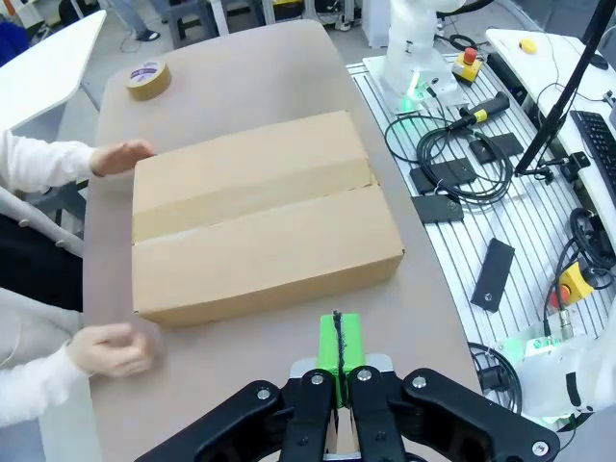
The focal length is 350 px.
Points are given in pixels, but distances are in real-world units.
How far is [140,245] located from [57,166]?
274mm

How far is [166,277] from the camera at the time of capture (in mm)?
418

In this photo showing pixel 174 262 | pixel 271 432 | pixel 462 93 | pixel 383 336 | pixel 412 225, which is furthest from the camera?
pixel 462 93

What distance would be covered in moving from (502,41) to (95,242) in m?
1.231

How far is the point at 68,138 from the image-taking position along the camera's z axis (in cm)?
185.9

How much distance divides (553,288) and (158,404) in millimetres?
780

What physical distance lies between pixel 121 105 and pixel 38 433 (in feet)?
5.401

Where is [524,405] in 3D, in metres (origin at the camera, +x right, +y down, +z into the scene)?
(0.407, 0.318, 0.507)

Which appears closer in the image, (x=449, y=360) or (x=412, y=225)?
(x=449, y=360)

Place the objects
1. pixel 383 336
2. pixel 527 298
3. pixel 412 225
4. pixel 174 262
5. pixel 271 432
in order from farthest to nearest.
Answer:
pixel 527 298 → pixel 412 225 → pixel 383 336 → pixel 174 262 → pixel 271 432

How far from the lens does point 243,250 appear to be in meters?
0.428

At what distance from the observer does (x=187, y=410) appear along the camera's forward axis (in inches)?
17.49

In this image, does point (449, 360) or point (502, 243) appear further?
point (502, 243)

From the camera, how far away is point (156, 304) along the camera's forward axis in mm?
404

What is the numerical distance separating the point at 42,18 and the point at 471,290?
428.9 cm

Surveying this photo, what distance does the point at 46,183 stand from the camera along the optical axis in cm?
52.4

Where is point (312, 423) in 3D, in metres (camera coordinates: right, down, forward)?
(0.002, 0.051, 0.085)

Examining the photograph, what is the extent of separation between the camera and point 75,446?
114.4 centimetres

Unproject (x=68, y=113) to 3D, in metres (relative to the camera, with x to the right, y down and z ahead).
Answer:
(-1.701, -0.877, 1.977)

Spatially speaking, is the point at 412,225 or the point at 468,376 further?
the point at 412,225

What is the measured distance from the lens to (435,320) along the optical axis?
0.481 m

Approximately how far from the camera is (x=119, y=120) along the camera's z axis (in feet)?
2.266

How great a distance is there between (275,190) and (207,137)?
10.81 inches
